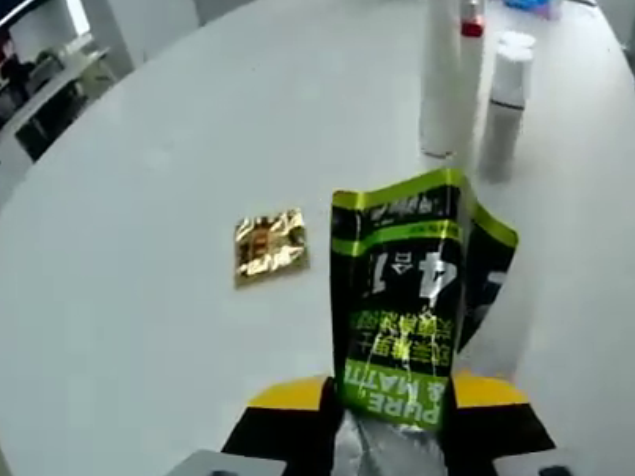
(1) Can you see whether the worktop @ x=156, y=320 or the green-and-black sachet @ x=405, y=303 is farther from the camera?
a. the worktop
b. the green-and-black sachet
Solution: a
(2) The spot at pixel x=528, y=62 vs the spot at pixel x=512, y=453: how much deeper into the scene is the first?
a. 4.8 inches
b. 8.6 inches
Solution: a
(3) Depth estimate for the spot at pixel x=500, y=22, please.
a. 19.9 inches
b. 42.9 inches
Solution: a
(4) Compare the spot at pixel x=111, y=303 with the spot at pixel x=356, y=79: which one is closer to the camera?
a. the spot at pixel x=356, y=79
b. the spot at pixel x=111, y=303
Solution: b
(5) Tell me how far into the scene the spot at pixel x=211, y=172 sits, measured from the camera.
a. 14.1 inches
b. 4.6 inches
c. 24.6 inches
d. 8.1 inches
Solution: a
